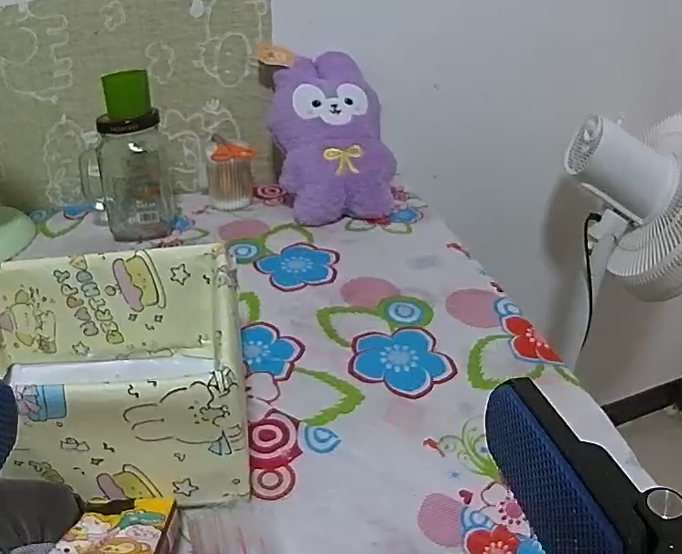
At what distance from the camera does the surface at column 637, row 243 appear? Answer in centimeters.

I'd say 73.0 cm.

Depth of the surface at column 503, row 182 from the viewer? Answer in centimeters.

About 85.4 cm from the camera.

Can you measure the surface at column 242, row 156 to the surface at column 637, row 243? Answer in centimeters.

The distance is about 55.9 cm.

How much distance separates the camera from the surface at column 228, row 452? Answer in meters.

The depth is 0.278 m.

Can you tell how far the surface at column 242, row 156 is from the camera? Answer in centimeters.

61.9 cm from the camera.

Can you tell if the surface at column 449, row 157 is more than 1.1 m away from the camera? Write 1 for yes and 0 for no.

0

